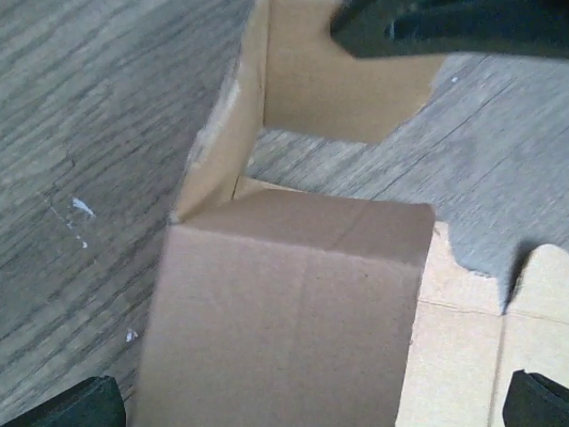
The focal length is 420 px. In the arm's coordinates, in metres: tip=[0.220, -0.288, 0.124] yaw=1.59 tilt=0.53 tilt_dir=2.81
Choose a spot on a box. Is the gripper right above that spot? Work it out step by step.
Box: at (280, 382)
Where the gripper would land: (314, 399)
Error right in the image ≈ -0.009 m
Error up in the image ≈ 0.004 m
Image right, in the arm's axes = (cos(yaw), sin(yaw)) = (cos(1.59), sin(1.59)) = (-0.019, 1.000)
Image up, in the arm's axes = (-sin(yaw), cos(yaw)) = (-1.000, -0.019)
Move = error right · image right + error up · image up = -0.009 · (-0.019, 1.000) + 0.004 · (-1.000, -0.019) = (-0.004, -0.009) m
Target = tip + move = (0.220, -0.288) + (-0.004, -0.009) = (0.216, -0.297) m
Length of the move = √((-0.004)² + (-0.009)²) = 0.010 m
Lined up (within 0.02 m)? 0.010 < 0.02, so yes
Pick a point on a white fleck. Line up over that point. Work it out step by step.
White fleck: at (78, 203)
Where the gripper would land: (314, 399)
Error right in the image ≈ -0.089 m
Error up in the image ≈ 0.063 m
Image right, in the arm's axes = (cos(yaw), sin(yaw)) = (cos(1.59), sin(1.59)) = (-0.019, 1.000)
Image up, in the arm's axes = (-sin(yaw), cos(yaw)) = (-1.000, -0.019)
Move = error right · image right + error up · image up = -0.089 · (-0.019, 1.000) + 0.063 · (-1.000, -0.019) = (-0.061, -0.090) m
Target = tip + move = (0.220, -0.288) + (-0.061, -0.090) = (0.159, -0.378) m
Length of the move = √((-0.061)² + (-0.090)²) = 0.109 m
Already lined up (within 0.02 m)? 0.109 ≥ 0.02, so no
